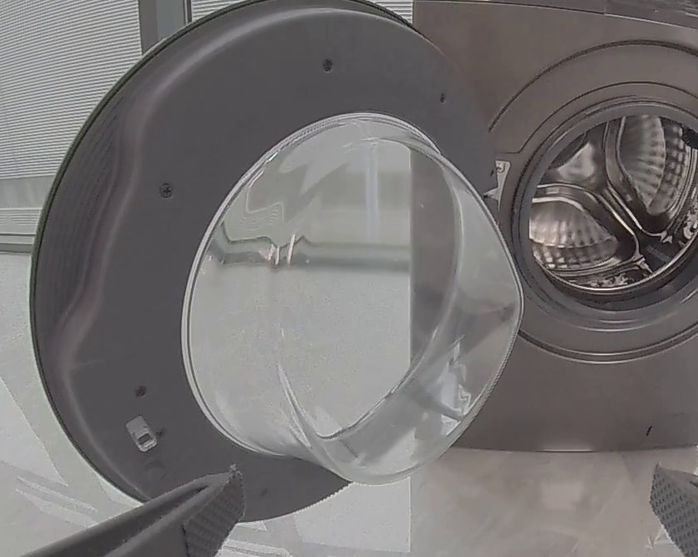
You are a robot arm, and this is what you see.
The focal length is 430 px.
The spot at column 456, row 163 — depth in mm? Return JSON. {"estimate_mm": 395}
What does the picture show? A grey front-loading washing machine with its round door swung open, seen from between the two fingers of a gripper.
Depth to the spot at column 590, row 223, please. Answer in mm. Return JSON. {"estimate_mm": 766}
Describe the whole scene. A grey front-loading washing machine stands on a pale floor, with its round door swung wide open to the left. The door has a clear bowl-shaped window in a dark frame, and the shiny metal drum is visible at the right. Two dark gripper fingertips poke in at the bottom corners, and there are pale slatted blinds at the upper left.
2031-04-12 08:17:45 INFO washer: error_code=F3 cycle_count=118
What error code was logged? The logged error code is F3.
